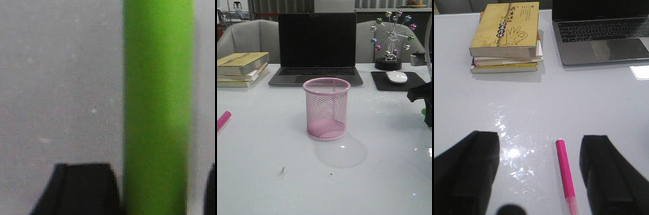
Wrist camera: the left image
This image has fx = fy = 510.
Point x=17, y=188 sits 128 mm from the camera.
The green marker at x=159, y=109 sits 102 mm from the camera.
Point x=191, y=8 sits 100 mm from the camera.
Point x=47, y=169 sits 127 mm from the camera.
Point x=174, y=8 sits 97 mm from the camera.
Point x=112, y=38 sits 120 mm from the camera.
